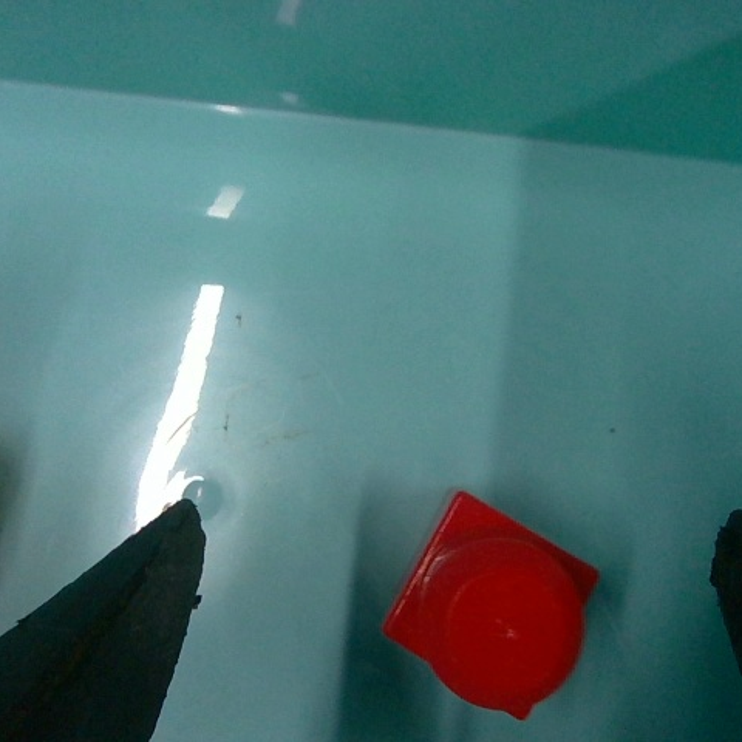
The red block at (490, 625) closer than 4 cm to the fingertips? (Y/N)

Y

